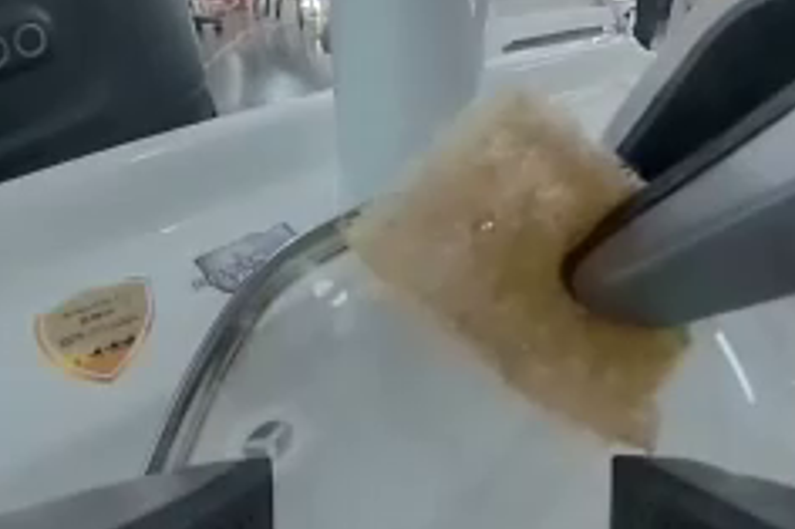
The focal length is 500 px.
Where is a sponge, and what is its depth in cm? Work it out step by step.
Position in the image: (476, 237)
Edge pixels: (482, 360), (629, 171)
Size in the image = √((629 - 482)² + (360 - 171)²) = 239 px
Actual size ≈ 6.1 cm
Distance from the camera = focal length × actual size / size in the image = 500 × 6.1 / 239 = 12.8 cm
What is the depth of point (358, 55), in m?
0.155
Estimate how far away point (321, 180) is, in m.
0.210
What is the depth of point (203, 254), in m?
0.166
